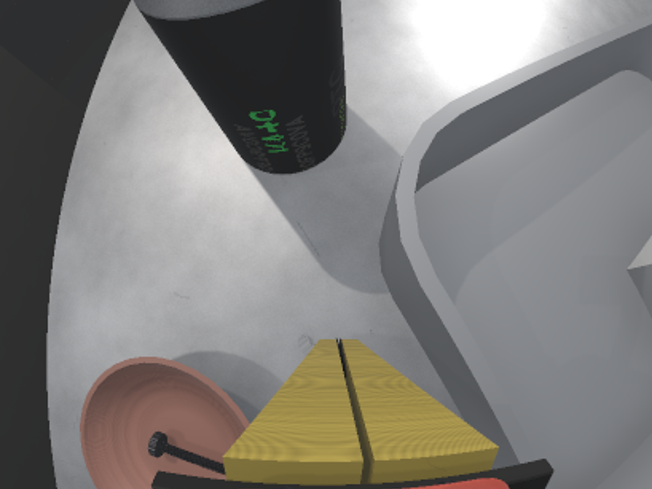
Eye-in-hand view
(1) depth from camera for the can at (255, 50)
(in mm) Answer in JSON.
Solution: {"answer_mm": 94}
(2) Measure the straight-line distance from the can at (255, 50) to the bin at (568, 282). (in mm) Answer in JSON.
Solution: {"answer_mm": 185}
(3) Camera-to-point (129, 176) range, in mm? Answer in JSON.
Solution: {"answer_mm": 201}
